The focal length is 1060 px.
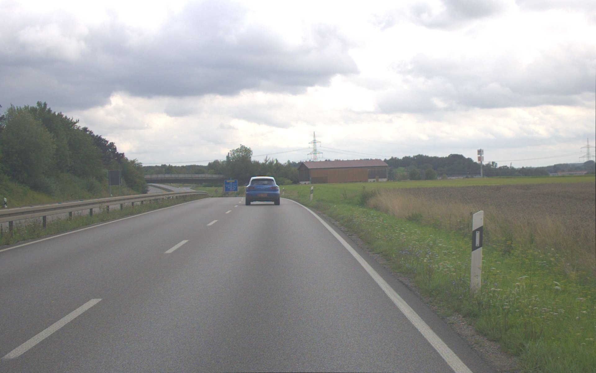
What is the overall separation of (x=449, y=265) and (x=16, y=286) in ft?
21.3

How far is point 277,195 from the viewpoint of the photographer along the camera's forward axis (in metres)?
58.2

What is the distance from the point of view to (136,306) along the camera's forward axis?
12173 millimetres

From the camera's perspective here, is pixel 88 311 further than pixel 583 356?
Yes

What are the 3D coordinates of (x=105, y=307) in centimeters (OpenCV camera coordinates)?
(-218, 141, 1213)

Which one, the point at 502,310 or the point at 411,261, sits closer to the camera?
the point at 502,310

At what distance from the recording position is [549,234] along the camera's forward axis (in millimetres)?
22988

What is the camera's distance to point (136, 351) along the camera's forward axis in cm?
900

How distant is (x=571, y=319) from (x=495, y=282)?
2.72 metres

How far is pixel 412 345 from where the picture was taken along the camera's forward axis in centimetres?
936

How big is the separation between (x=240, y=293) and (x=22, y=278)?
4135 mm

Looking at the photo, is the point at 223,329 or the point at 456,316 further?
the point at 456,316

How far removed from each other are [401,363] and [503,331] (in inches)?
68.0

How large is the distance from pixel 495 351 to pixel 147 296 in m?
5.20

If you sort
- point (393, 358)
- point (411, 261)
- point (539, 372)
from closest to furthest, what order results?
point (539, 372)
point (393, 358)
point (411, 261)

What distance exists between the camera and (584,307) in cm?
1190

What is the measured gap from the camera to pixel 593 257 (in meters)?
18.6

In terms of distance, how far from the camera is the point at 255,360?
8.59 metres

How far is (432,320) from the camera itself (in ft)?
36.4

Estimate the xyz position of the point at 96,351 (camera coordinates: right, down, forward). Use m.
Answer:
(-1.70, 1.43, 9.08)

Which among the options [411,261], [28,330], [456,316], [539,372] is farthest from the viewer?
[411,261]

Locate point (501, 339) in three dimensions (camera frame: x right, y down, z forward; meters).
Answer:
(1.86, 1.41, 9.62)

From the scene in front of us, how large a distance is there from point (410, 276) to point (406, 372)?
7.78m
